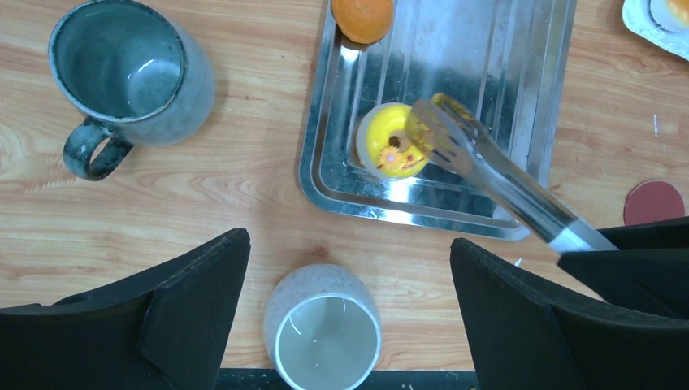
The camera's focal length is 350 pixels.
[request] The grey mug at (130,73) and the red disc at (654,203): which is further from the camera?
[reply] red disc
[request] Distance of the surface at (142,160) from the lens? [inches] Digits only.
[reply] 12.0
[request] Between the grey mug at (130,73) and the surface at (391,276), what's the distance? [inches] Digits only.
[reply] 11.7
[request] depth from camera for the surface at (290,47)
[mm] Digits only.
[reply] 328
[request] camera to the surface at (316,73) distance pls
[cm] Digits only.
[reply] 32.7
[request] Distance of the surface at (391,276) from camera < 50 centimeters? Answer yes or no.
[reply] yes
